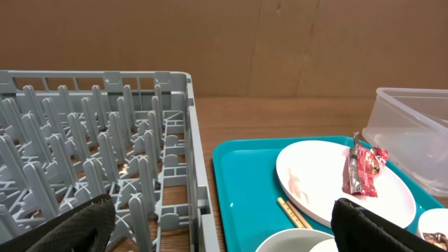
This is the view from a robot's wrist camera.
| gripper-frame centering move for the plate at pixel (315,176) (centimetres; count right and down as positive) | [14, 16] |
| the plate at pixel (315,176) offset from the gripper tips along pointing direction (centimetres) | 22 |
